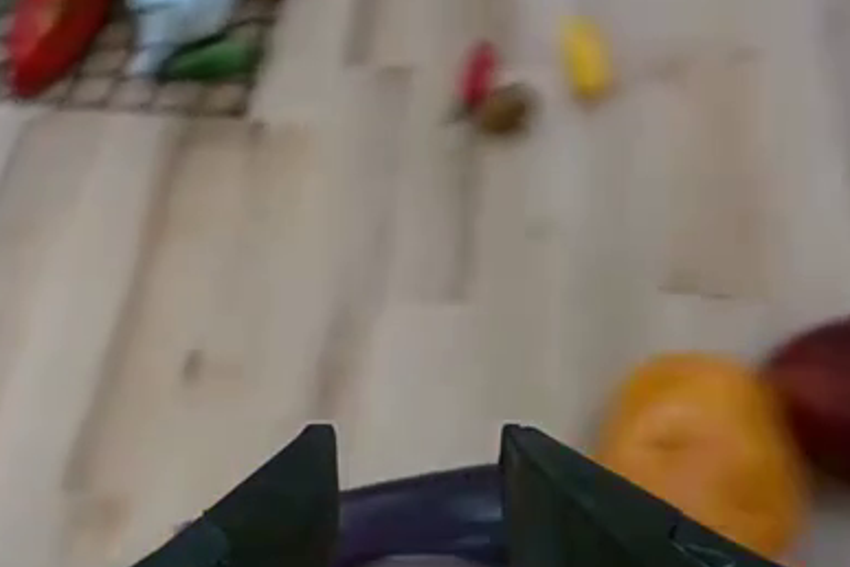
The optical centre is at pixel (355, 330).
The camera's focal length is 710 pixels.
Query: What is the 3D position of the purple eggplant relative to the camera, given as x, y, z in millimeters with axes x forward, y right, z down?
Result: (263, 27, 68)
